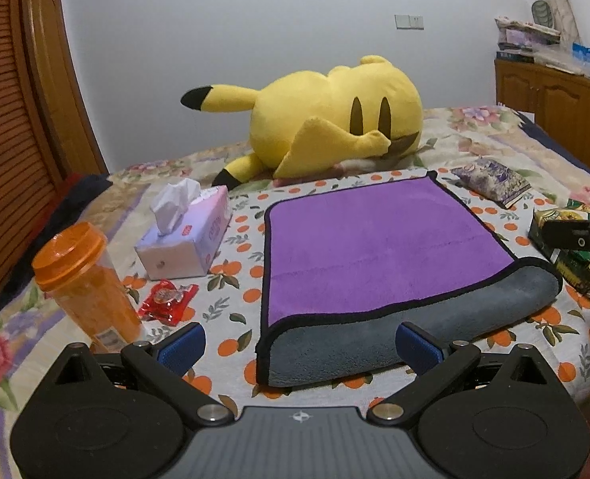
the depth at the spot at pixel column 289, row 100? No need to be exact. Roughly 55 cm from the viewpoint.
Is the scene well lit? Yes, bright and even.
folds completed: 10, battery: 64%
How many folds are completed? 10 folds
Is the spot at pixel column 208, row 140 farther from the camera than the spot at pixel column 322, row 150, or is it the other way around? the spot at pixel column 208, row 140
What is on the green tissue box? The tissue box is pink and purple, not green; a white tissue sticks out of it.
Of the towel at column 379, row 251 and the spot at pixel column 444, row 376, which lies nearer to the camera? The closer one is the spot at pixel column 444, row 376.
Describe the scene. A table or bed covered with patterned cloths holds several household items, including a tissue box and a plastic container. A two-part cloth lies flat in the middle with a large plush toy behind it. A plain wall and wooden furniture are in the background.
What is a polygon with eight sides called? A polygon with eight sides is called an octagon.
